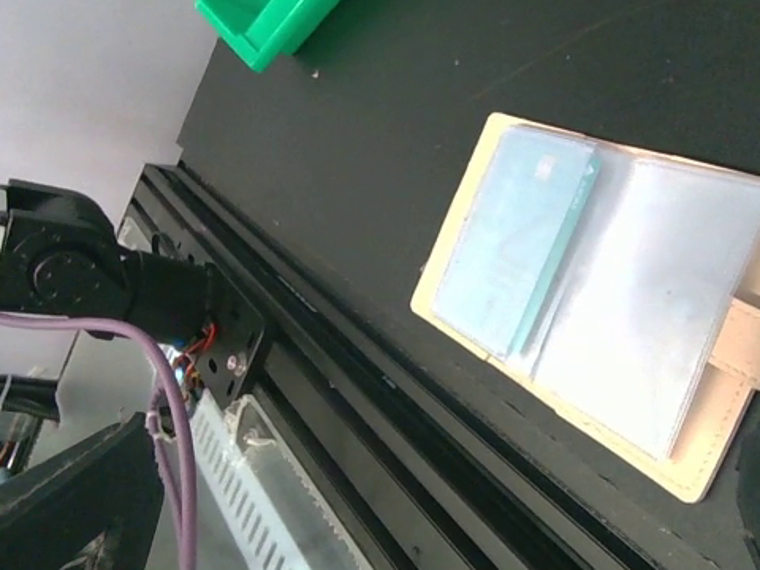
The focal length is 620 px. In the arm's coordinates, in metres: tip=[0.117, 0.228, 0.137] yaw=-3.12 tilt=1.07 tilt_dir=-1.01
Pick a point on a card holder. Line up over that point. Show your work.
Card holder: at (759, 345)
Going straight down, the gripper lands at: (756, 473)
Gap right in the image: about 0.012 m
Gap up in the image: about 0.035 m
Image right, in the arm's axes = (cos(yaw), sin(yaw)) = (cos(-3.12), sin(-3.12)) = (-1.000, -0.022)
Image up, in the arm's axes = (-sin(yaw), cos(yaw)) = (0.022, -1.000)
Move = gap right * image right + gap up * image up = 0.012 * (-1.000, -0.022) + 0.035 * (0.022, -1.000) = (-0.011, -0.035) m
New position = tip + move = (0.117, 0.228) + (-0.011, -0.035) = (0.106, 0.193) m
Length of the move = sqrt((-0.011)^2 + (-0.035)^2) = 0.037 m
Lined up to begin with (within 0.02 m)? 0.037 >= 0.02, so no
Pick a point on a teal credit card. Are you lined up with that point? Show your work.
Teal credit card: at (529, 200)
Going straight down, the gripper lands at: (756, 473)
Gap right in the image: about -0.068 m
Gap up in the image: about 0.111 m
Image right, in the arm's axes = (cos(yaw), sin(yaw)) = (cos(-3.12), sin(-3.12)) = (-1.000, -0.022)
Image up, in the arm's axes = (-sin(yaw), cos(yaw)) = (0.022, -1.000)
Move = gap right * image right + gap up * image up = -0.068 * (-1.000, -0.022) + 0.111 * (0.022, -1.000) = (0.070, -0.110) m
New position = tip + move = (0.117, 0.228) + (0.070, -0.110) = (0.187, 0.118) m
Length of the move = sqrt(0.070^2 + (-0.110)^2) = 0.130 m
Lined up (within 0.02 m)? 0.130 >= 0.02, so no
